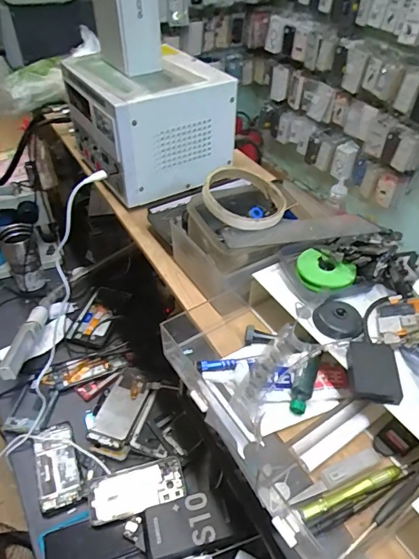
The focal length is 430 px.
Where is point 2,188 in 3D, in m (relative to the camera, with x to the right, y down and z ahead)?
(-0.529, -0.232, 1.095)

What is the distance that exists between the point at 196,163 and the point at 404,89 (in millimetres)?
1701

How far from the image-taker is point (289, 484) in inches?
12.89

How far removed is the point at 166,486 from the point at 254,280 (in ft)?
1.555

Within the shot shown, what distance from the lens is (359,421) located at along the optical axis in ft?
1.158

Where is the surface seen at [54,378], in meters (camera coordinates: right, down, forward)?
(-0.320, 0.204, 0.884)

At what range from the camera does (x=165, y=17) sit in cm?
211.5

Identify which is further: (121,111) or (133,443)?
(133,443)

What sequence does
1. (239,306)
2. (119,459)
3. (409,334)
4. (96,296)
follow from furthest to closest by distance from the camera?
(96,296) > (119,459) > (239,306) > (409,334)

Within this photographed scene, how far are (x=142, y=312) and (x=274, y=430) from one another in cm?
67.6

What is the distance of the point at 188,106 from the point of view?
1.768 ft

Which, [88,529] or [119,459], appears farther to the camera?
[119,459]

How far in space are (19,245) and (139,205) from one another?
1.722ft

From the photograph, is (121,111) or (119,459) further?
(119,459)

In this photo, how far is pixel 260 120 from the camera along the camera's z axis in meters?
2.711

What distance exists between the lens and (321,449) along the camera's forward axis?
341 millimetres

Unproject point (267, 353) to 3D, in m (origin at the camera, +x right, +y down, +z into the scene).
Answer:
(0.053, 0.067, 0.391)

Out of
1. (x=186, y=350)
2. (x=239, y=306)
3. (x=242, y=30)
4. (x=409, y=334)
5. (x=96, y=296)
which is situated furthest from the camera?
(x=242, y=30)

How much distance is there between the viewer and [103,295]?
1.066 meters

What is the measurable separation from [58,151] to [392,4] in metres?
1.656

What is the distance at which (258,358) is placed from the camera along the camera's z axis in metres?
0.385

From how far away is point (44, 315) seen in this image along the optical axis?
0.978 meters

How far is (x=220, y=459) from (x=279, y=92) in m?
2.311
